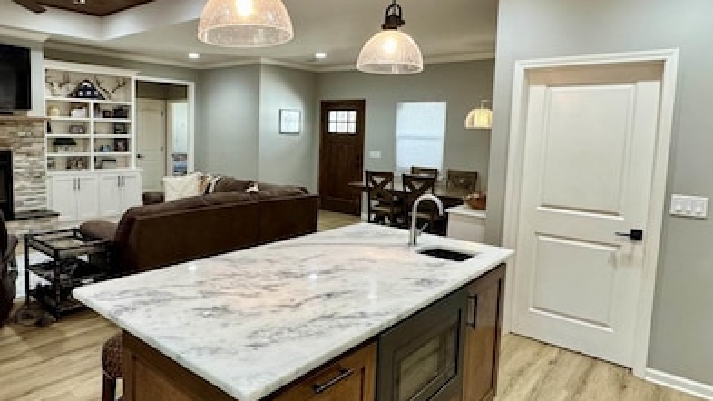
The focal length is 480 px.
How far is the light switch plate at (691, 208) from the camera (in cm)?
284.6
